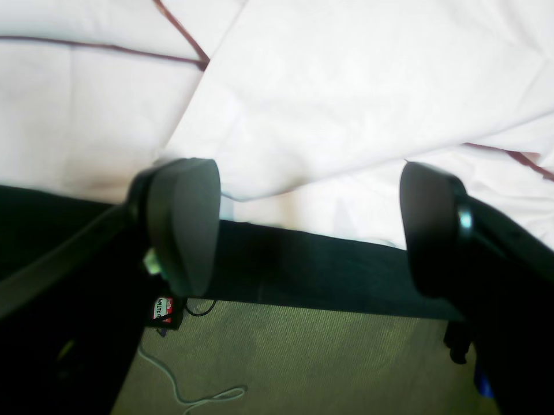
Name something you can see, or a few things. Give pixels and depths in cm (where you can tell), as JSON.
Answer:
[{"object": "loose cable", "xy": [202, 400]}, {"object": "T-shirt", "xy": [341, 86], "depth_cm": 17.2}]

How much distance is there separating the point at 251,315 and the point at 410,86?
3.232 feet

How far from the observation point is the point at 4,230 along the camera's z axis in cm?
21.5

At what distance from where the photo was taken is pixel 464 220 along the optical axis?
68 mm

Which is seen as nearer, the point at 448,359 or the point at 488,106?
the point at 488,106

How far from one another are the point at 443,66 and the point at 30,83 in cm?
23.4

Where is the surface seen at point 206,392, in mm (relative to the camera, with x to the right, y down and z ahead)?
(-235, 635, 1105)

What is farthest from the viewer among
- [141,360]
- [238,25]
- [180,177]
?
[141,360]

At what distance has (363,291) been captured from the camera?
23.7cm

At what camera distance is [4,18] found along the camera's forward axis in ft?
0.579

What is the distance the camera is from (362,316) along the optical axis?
1066 mm

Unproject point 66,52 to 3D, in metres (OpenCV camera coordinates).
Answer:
(-0.115, -0.085, 0.184)

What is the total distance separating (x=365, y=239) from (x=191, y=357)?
3.393 feet

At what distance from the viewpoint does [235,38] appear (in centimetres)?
17.0

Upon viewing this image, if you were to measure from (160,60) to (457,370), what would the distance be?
1.397 metres

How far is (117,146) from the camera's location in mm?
197

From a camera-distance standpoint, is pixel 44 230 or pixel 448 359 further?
pixel 448 359

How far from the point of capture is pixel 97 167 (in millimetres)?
201
